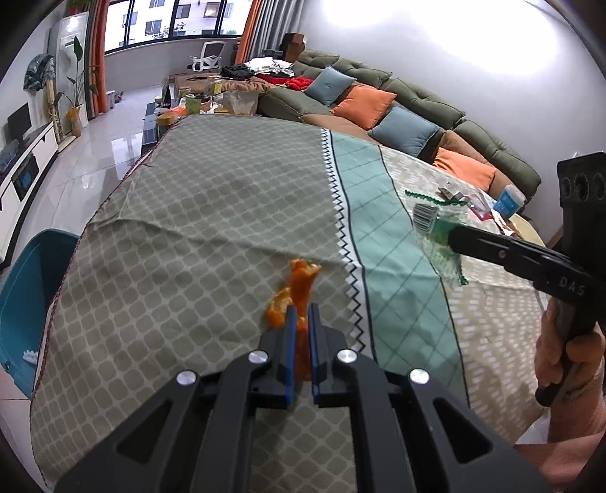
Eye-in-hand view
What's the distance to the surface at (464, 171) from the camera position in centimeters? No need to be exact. Roughly 104 centimetres
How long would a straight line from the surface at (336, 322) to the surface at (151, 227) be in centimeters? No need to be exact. Roughly 14 centimetres
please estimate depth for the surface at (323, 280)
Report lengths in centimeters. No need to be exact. Roughly 16 centimetres
